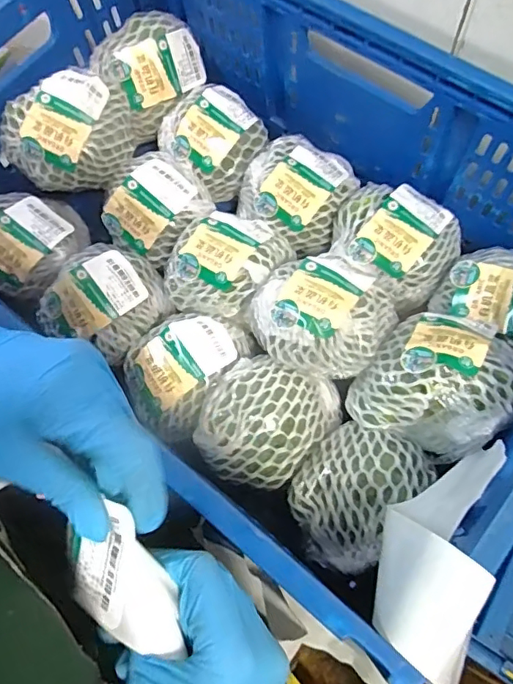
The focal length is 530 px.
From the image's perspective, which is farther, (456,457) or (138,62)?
(138,62)

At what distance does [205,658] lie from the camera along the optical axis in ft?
0.757

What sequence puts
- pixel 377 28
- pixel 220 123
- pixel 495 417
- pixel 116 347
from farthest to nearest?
pixel 220 123
pixel 116 347
pixel 377 28
pixel 495 417

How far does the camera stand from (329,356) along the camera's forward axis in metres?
0.450

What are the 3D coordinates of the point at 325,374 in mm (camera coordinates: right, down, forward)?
(61, 29, 463)

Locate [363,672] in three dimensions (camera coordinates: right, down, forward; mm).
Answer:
(137, 421, 674)

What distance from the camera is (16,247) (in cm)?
53.5

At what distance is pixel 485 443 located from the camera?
0.419 m

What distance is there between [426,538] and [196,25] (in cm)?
58.2

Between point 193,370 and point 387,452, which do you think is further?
point 193,370

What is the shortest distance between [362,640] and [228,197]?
1.563 feet

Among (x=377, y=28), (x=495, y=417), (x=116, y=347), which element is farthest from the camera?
(x=116, y=347)

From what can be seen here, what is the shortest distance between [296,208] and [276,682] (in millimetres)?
417

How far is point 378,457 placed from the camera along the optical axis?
423 mm

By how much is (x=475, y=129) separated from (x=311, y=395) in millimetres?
270

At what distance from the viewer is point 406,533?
1.066ft

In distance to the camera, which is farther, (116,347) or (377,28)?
(116,347)

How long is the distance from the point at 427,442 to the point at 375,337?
10.0 centimetres

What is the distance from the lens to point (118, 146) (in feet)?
1.827

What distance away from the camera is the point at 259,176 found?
0.551m

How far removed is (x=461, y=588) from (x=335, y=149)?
0.460 m

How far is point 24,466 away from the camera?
24.0 centimetres

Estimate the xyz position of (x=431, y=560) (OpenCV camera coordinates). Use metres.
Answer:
(0.100, 0.125, 0.303)
